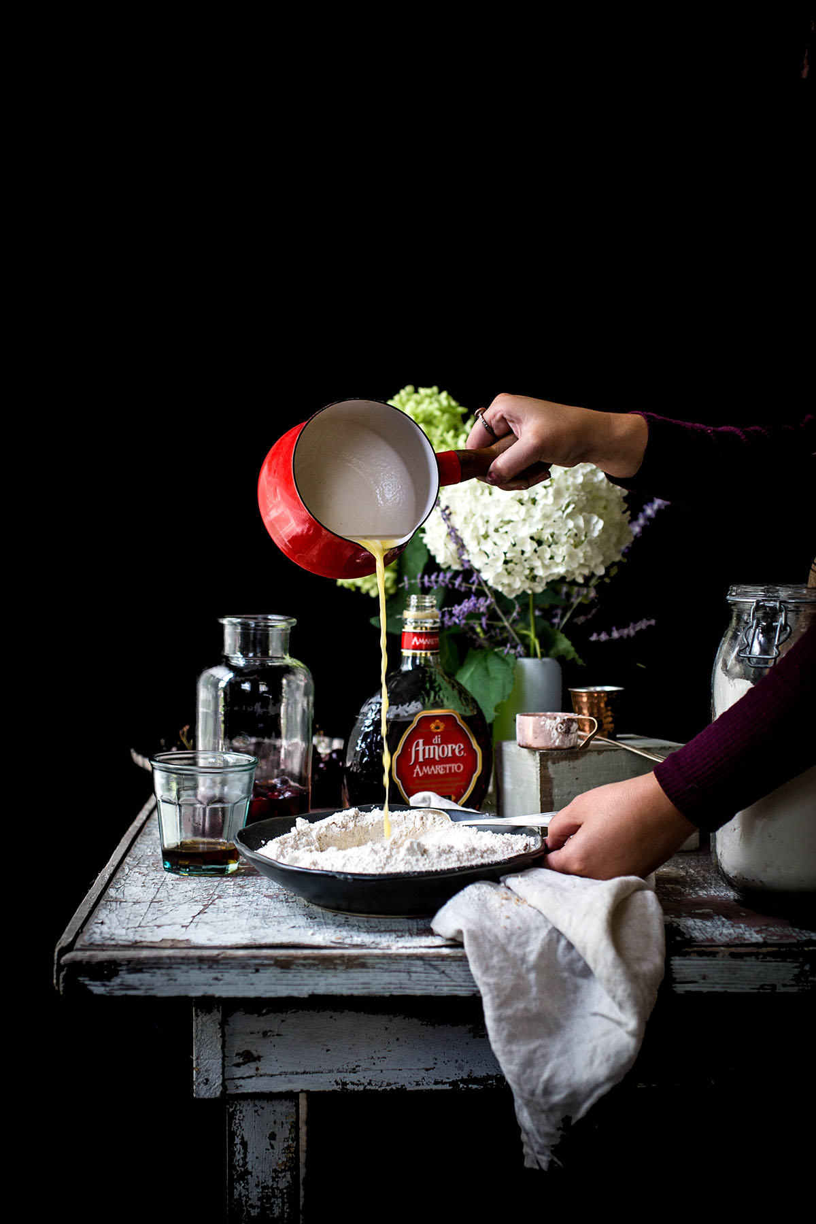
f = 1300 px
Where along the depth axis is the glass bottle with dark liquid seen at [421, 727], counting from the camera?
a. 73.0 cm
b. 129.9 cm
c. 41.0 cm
b
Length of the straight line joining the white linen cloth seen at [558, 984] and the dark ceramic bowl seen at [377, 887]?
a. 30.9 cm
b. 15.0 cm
b
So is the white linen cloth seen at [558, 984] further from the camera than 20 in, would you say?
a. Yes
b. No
a
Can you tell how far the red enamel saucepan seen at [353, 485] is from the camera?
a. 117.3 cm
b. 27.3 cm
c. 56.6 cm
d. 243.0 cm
a
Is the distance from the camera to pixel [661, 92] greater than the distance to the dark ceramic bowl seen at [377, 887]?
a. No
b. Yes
b
